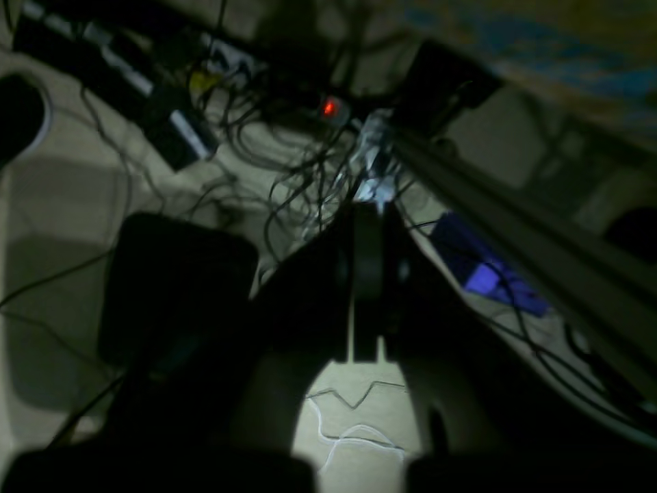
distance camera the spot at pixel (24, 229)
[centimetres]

66.6 centimetres

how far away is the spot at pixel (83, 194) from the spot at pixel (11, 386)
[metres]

0.436 metres

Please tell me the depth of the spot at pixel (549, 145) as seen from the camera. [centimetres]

59.9 centimetres

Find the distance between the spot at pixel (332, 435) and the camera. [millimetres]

857 millimetres

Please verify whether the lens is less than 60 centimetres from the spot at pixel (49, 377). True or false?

False

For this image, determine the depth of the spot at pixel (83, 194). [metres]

0.644 metres

